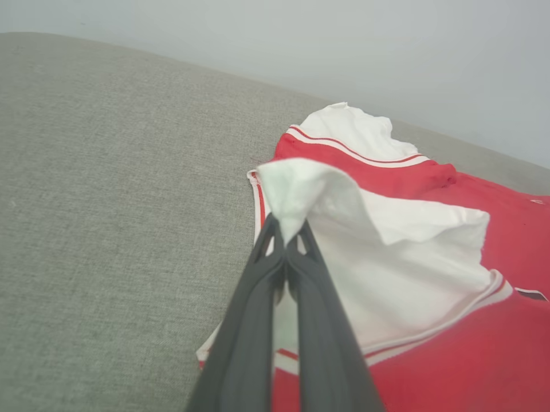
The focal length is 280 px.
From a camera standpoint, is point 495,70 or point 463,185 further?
point 495,70

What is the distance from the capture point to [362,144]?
1.031 ft

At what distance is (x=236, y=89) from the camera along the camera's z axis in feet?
1.152

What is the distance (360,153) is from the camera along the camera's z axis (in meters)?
0.299

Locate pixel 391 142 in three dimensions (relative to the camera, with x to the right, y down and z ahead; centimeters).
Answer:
(14.2, -7.9, 33.1)

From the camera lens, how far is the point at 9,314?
0.158 metres

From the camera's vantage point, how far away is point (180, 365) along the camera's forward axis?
16.1 centimetres

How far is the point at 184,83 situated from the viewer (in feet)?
1.094

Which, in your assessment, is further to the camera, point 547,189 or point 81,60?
point 547,189

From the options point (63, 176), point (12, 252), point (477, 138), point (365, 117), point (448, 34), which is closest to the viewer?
point (12, 252)

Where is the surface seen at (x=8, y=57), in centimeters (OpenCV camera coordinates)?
(-28.5, -15.9, 30.2)

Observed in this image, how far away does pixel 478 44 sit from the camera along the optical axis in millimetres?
461

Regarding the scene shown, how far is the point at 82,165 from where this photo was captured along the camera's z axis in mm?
225

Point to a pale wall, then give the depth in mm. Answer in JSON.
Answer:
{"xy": [392, 56], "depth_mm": 494}

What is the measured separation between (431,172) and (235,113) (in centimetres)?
22.5

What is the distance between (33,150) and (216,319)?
0.196 m

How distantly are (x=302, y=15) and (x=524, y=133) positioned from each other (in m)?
0.577

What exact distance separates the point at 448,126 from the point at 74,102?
67.2cm
